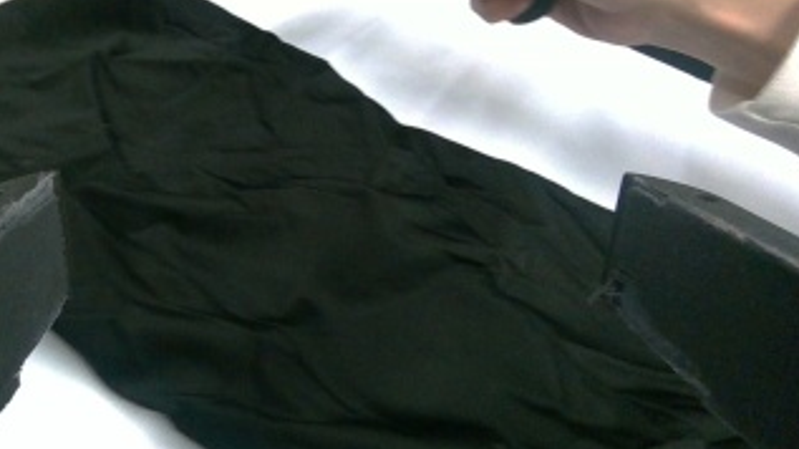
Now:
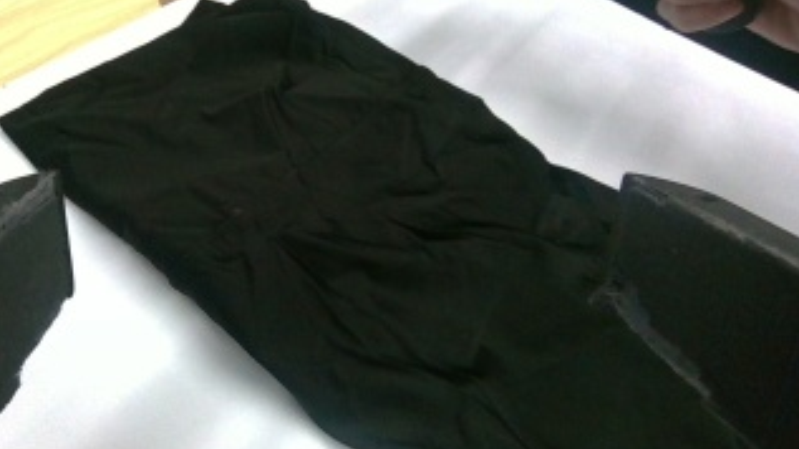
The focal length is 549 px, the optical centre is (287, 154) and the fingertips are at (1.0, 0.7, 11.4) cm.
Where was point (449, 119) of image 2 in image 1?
[291, 81]
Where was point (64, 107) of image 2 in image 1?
out of view
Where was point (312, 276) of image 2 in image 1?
[108, 228]
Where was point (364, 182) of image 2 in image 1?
[190, 141]
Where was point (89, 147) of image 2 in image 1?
out of view
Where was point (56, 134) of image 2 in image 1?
out of view
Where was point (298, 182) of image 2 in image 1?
[107, 138]
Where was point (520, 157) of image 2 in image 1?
[364, 116]
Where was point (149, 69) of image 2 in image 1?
out of view
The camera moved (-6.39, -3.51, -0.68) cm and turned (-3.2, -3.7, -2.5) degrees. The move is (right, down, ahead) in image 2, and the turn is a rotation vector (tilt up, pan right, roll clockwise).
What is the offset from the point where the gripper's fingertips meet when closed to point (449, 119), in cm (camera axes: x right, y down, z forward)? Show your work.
Same point in image 1: (291, 81)
Lens distortion: small
Without the rotation = (291, 81) rotated by (3.2, 3.7, 2.5) degrees = (331, 50)
Parallax in x = 331 - 449 = -118 px
Pixels from centre = 331 - 287 = 44 px
Depth = (focal length * move right - pixels from centre * move ahead) / parallax = (549 * (-6.39) - 44 * (-0.68)) / (-118) = (-3508.11 - (-29.92)) / (-118) = -3478.19 / (-118) = 29.5 cm
Right of the camera = (x - centre x) * depth / focal length = (449 - 287) * 29.5 / 549 = 8.7 cm
Down from the camera = (y - centre y) * depth / focal length = (119 - 154) * 29.5 / 549 = -1.9 cm
Offset = (right, down, depth) - fingertips = (8.7, -1.9, 29.5) - (1.0, 0.7, 11.4) = (7.7, -2.6, 18.1) cm
Would the fingertips close on that exact spot? no
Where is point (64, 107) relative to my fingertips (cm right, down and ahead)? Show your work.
Same point in image 1: out of view, so can't triangulate
Estimated depth: about 25.8 cm
Right of the camera = (x - centre x) * depth / focal length = (64 - 287) * 25.8 / 549 = -10.5 cm
Down from the camera = (y - centre y) * depth / focal length = (107 - 154) * 25.8 / 549 = -2.2 cm
Offset = (right, down, depth) - fingertips = (-10.5, -2.2, 25.8) - (1.0, 0.7, 11.4) = (-11.5, -2.9, 14.4) cm
Would the fingertips close on that exact spot? no
